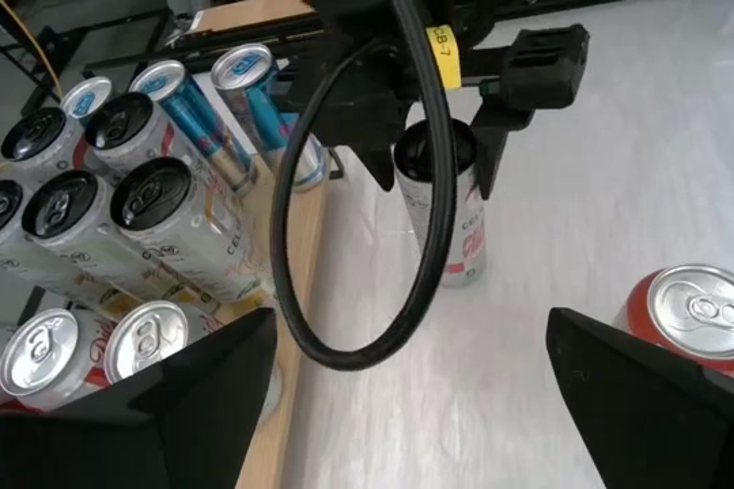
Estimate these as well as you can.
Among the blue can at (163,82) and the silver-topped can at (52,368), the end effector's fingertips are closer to the silver-topped can.
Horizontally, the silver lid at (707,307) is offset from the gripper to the right.
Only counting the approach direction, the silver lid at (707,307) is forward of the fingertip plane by 0.109 m.
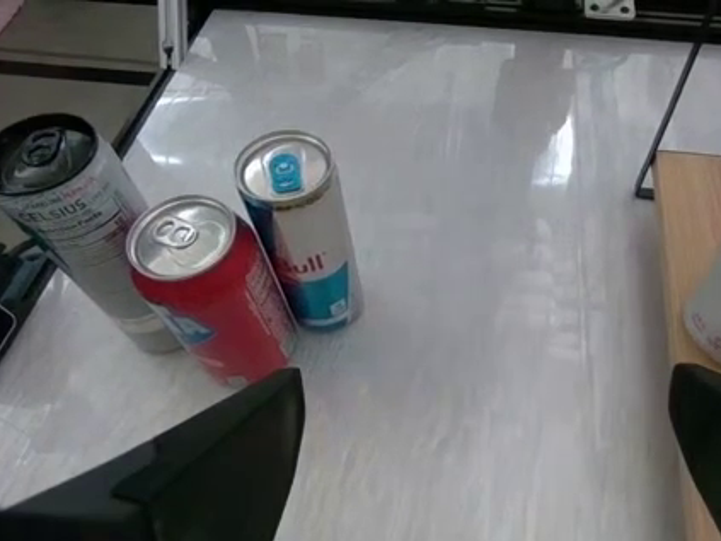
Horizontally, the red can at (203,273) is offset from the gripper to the left.
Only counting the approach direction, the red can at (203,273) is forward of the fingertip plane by 0.154 m.
